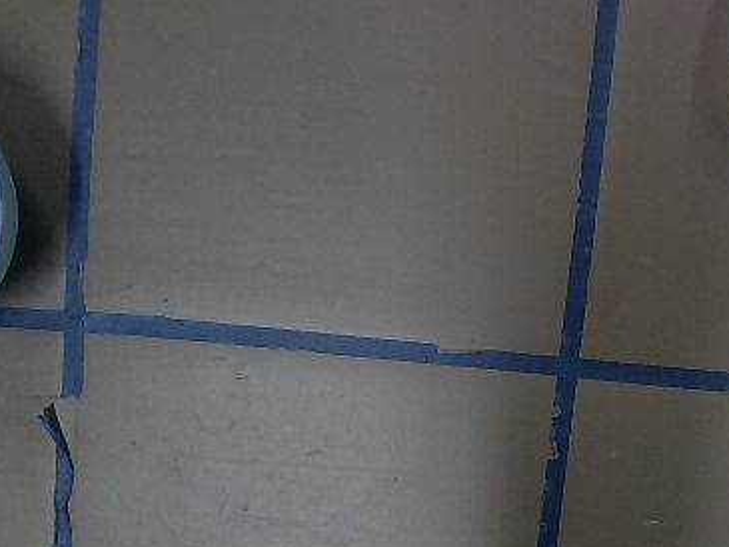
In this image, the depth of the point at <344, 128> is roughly eighteen inches.
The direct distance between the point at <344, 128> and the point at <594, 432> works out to seven inches.
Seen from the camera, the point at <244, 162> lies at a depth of eighteen inches.
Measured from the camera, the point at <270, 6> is eighteen inches away.
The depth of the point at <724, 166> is seventeen inches.
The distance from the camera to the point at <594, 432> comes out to seventeen inches.
